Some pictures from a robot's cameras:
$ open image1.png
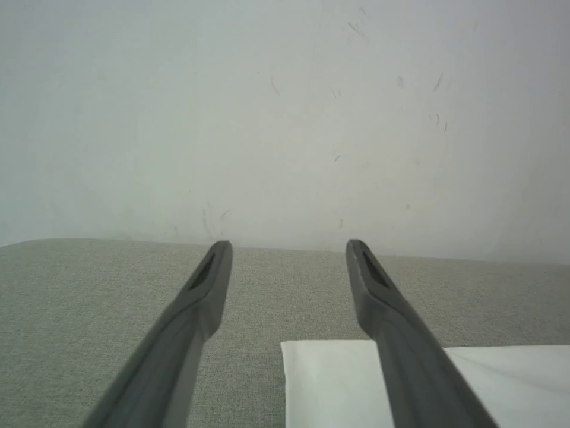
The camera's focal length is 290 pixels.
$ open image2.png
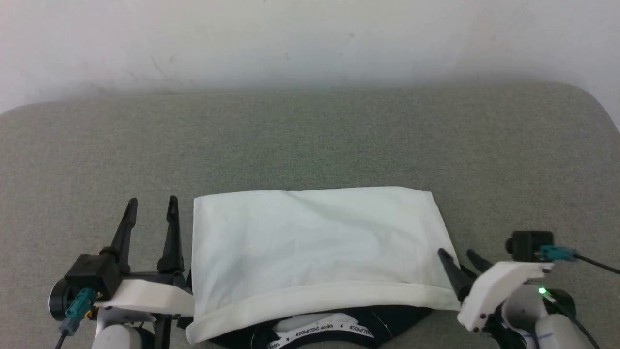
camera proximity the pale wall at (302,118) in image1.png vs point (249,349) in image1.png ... point (249,349) in image1.png
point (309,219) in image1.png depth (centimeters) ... 56.8
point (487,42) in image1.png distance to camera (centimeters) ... 43.1
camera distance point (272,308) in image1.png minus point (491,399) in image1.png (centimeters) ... 8.7
